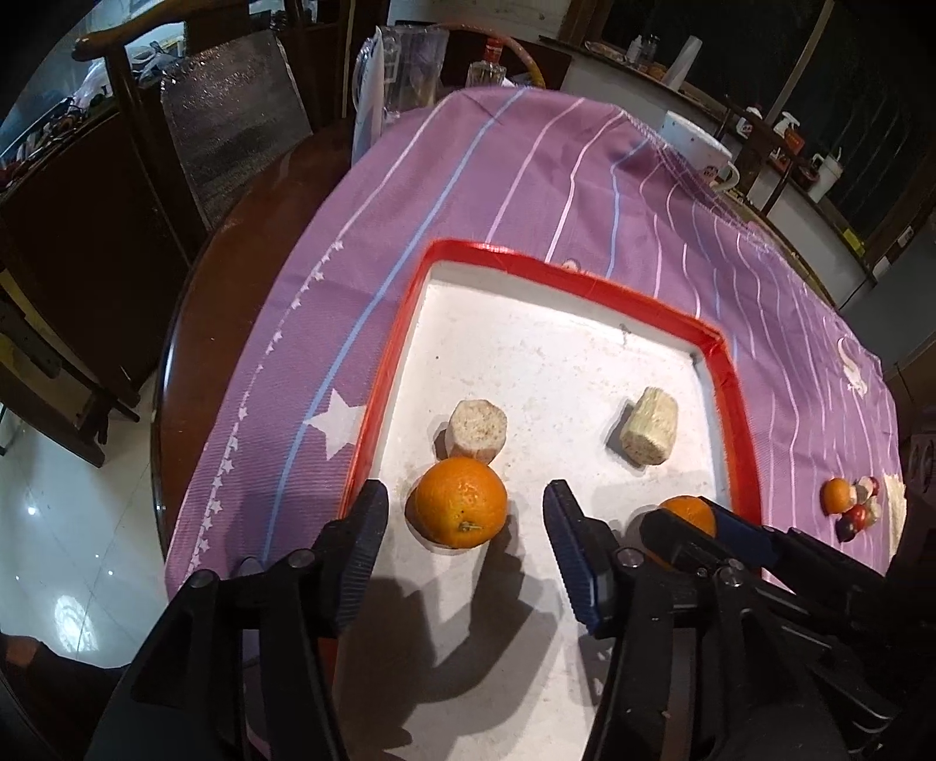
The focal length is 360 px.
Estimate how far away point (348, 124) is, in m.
0.354
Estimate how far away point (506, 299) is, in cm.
20.4
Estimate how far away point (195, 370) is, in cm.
17.8
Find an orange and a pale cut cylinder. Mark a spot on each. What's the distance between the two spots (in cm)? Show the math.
Orange: pixel (458, 501), depth ~ 11.8 cm
Pale cut cylinder: pixel (477, 427), depth ~ 13.7 cm
Offset across the image ~ 2.5 cm
Depth offset = 13.7 - 11.8 = 1.9 cm
Distance = sqrt(offset across the image**2 + depth offset**2) = sqrt(2.5**2 + 1.9**2) = 3.1 cm
